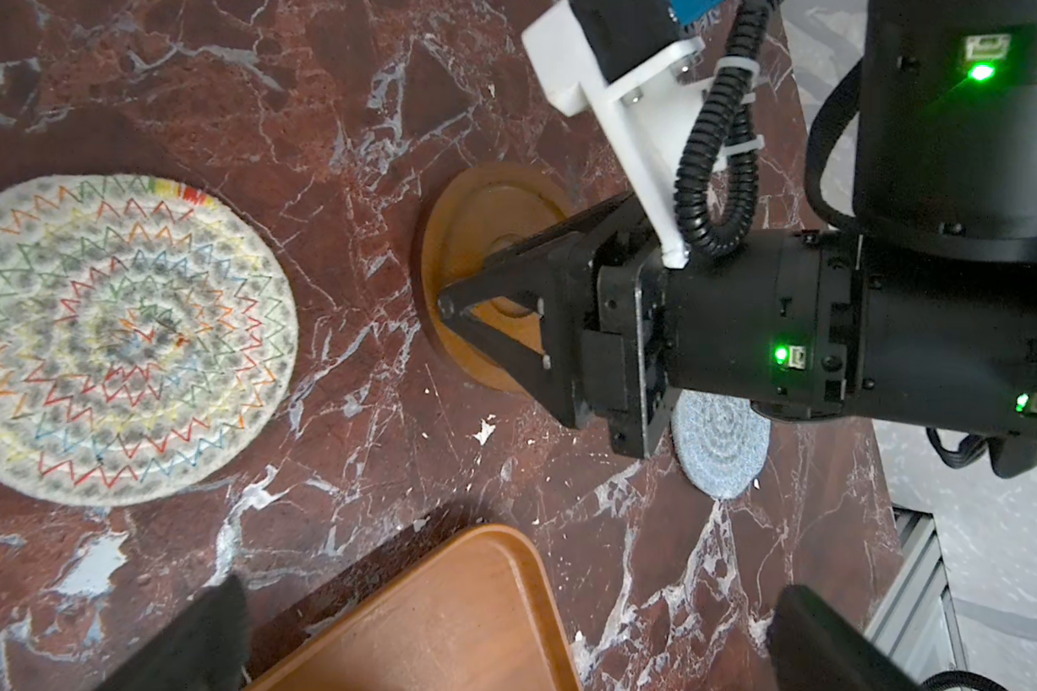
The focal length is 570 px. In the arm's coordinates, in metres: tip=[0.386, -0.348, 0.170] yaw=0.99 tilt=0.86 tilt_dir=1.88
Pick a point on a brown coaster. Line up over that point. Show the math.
Brown coaster: at (501, 203)
Going straight down, the gripper lands at: (260, 495)
Gap right in the picture ≈ 0.106 m
Gap up in the picture ≈ 0.126 m
Picture right, in the arm's axes = (cos(yaw), sin(yaw)) = (cos(0.99), sin(0.99)) = (0.549, 0.836)
Picture up, in the arm's axes = (-sin(yaw), cos(yaw)) = (-0.836, 0.549)
Move = gap right · picture right + gap up · picture up = 0.106 · (0.549, 0.836) + 0.126 · (-0.836, 0.549) = (-0.047, 0.158) m
Target = tip + move = (0.386, -0.348) + (-0.047, 0.158) = (0.339, -0.190) m
Length of the move = √((-0.047)² + 0.158²) = 0.165 m
Lined up already (within 0.02 m)? 0.165 ≥ 0.02, so no
